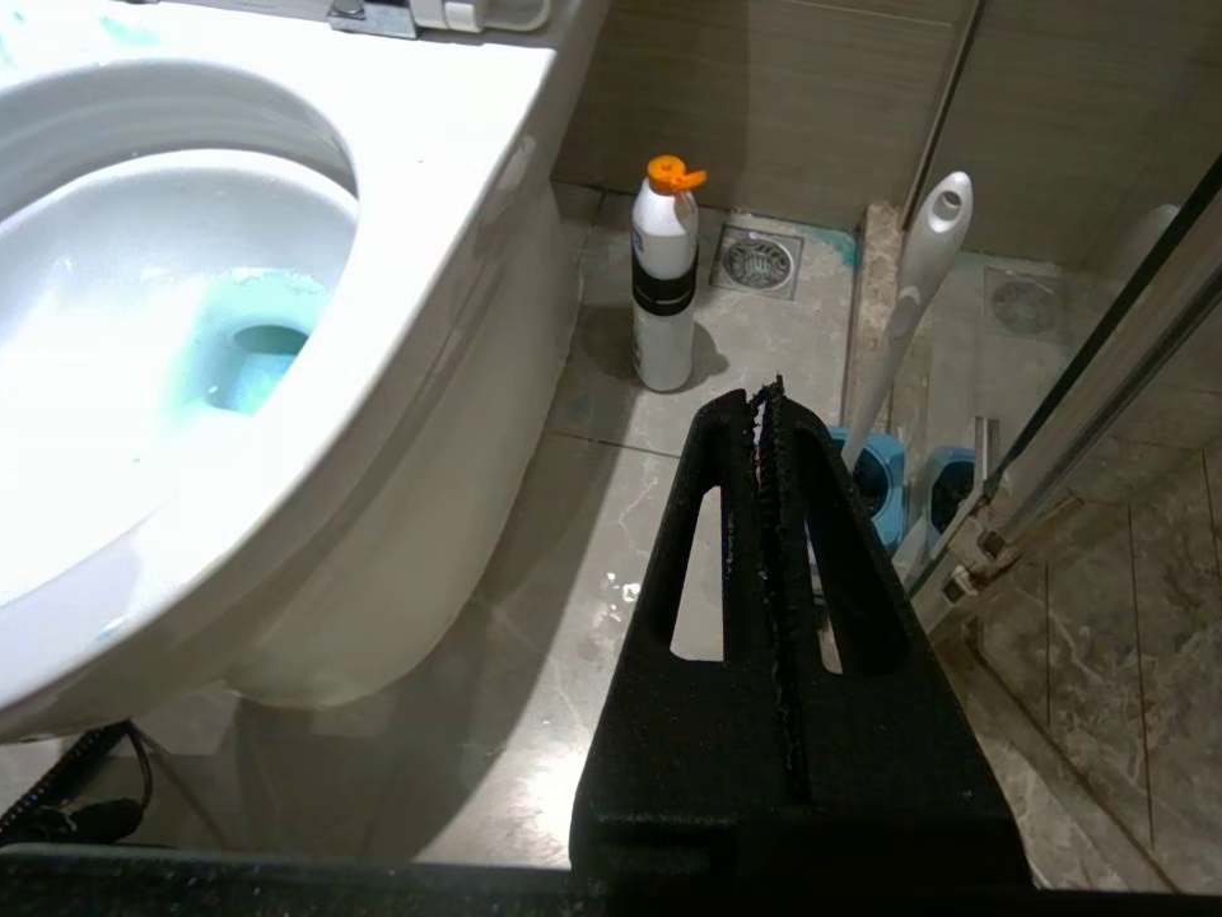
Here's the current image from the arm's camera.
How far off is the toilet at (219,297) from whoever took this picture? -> Approximately 60.1 centimetres.
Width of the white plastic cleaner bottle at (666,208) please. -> Somewhere near 5.7 centimetres.
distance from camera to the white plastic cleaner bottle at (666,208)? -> I'd estimate 67.8 centimetres.
